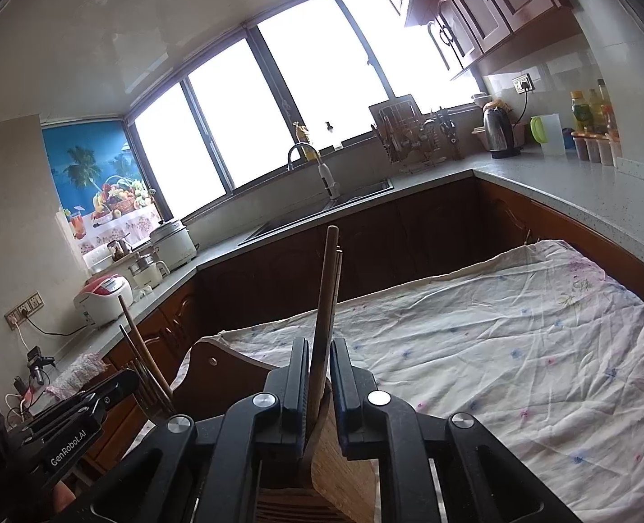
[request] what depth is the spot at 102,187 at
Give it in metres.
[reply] about 1.528 m
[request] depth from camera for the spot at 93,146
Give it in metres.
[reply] about 1.462 m
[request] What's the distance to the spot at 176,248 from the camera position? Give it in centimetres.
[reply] about 161.6 cm
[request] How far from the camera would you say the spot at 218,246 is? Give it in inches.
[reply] about 67.9 in
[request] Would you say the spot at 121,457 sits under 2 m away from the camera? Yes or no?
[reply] yes
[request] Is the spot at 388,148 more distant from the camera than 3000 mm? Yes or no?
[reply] no
